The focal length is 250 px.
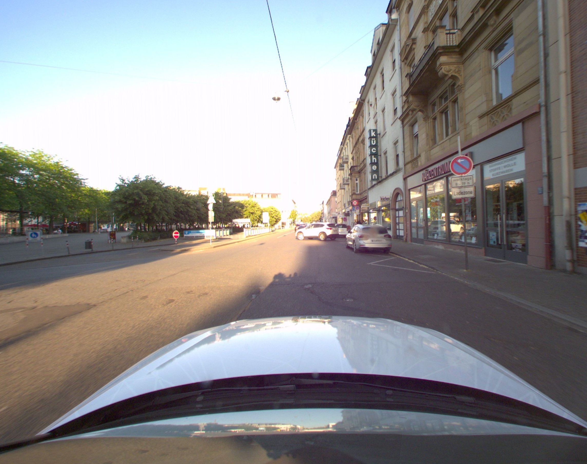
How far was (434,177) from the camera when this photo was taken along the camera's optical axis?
1260 cm

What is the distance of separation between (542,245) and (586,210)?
5.62 feet

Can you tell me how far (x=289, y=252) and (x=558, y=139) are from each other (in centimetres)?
1083

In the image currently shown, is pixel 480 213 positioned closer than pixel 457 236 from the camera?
Yes

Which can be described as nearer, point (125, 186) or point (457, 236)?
point (457, 236)

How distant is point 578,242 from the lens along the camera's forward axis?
5524 millimetres

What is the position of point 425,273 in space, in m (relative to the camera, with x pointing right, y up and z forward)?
(3.92, -1.20, 7.17)

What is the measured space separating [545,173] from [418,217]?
892cm

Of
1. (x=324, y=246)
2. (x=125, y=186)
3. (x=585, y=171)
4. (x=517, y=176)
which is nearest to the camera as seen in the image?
(x=585, y=171)

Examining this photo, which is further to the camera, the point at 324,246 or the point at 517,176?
the point at 324,246

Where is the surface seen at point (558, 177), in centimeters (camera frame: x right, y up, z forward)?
(707, 142, 615)

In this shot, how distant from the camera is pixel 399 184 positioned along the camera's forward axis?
719 inches

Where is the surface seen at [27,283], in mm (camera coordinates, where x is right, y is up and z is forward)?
(-7883, -1504, 8051)

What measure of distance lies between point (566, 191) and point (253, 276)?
8577 millimetres

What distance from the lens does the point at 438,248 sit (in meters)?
12.2

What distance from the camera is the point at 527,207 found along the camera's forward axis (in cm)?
709

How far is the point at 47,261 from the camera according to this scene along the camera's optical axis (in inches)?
609

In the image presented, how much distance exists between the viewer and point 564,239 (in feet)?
19.9

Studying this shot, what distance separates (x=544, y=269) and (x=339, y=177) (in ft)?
185

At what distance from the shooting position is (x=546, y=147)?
252 inches

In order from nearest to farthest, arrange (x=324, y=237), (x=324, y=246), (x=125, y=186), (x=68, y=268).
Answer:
(x=68, y=268), (x=324, y=246), (x=324, y=237), (x=125, y=186)

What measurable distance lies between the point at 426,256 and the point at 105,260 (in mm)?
16445

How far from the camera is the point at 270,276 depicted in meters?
7.33
